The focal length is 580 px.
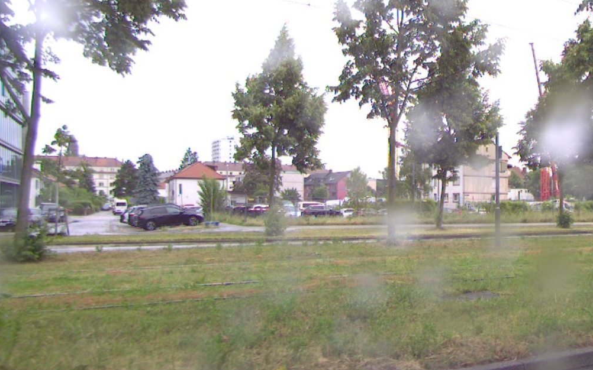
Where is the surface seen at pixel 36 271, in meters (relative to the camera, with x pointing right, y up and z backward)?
(-3.99, -1.32, -10.00)

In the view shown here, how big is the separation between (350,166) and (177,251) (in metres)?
49.8

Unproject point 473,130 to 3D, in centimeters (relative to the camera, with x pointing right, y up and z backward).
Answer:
(1007, 301, -3214)

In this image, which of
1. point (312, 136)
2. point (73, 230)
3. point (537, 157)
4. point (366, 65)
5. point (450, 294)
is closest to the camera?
point (450, 294)

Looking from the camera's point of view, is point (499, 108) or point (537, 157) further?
point (537, 157)

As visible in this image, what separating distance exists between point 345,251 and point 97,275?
5582 millimetres

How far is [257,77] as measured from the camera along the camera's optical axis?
30.3 meters

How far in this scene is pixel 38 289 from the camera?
8.29 metres

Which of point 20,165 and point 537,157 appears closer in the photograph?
point 20,165

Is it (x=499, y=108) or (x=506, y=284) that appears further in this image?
(x=499, y=108)

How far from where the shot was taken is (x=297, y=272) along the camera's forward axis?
9683 millimetres

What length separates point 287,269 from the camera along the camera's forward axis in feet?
32.8

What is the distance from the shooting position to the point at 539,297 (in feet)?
22.8

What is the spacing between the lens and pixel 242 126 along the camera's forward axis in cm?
2813

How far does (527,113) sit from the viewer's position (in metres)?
36.1

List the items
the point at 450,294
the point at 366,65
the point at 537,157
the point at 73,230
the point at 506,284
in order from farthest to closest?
the point at 537,157 > the point at 73,230 > the point at 366,65 > the point at 506,284 > the point at 450,294

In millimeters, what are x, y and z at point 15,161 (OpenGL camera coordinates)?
(-6351, 531, -14867)

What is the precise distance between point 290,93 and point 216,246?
44.1ft

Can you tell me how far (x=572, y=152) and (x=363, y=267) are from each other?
106ft

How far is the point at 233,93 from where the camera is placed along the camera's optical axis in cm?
3004

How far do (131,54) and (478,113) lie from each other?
21.2 meters

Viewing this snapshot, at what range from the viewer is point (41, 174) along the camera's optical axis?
87.4 ft

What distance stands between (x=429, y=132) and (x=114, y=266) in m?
24.6
